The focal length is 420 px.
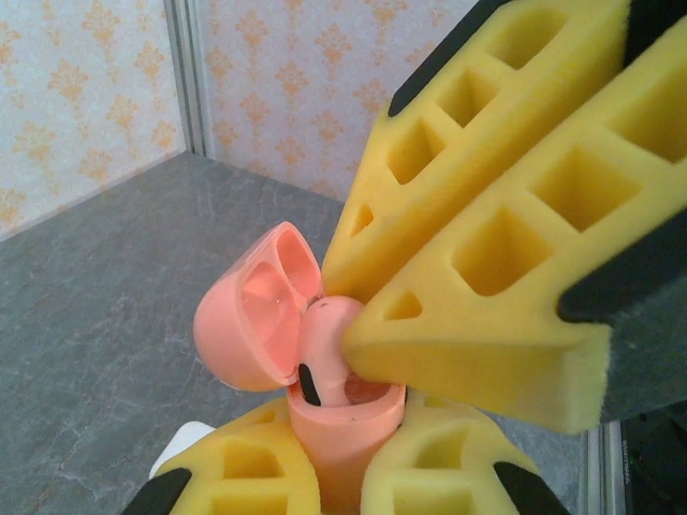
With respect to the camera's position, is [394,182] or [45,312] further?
[45,312]

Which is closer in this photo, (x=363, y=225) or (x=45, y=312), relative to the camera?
(x=363, y=225)

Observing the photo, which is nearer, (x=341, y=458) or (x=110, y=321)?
(x=341, y=458)

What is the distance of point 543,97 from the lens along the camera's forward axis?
0.061m

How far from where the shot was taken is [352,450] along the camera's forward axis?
6.9 centimetres

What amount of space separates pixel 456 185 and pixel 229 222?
0.579 metres

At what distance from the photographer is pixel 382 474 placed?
0.059 meters

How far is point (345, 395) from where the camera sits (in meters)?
0.073

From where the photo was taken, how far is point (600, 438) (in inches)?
15.47

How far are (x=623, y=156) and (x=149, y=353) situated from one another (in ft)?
1.480

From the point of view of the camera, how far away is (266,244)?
0.305 ft

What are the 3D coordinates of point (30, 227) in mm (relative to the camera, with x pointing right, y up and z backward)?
(-418, 42, -568)

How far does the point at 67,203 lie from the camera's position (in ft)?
2.029

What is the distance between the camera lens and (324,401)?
0.235 feet

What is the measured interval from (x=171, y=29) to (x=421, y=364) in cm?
78.3

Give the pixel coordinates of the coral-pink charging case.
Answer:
(252, 323)

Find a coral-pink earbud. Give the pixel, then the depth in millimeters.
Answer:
(323, 343), 72 millimeters

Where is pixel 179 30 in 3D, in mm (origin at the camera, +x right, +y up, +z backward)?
(-257, 369, -678)

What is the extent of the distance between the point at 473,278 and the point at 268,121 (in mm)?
725
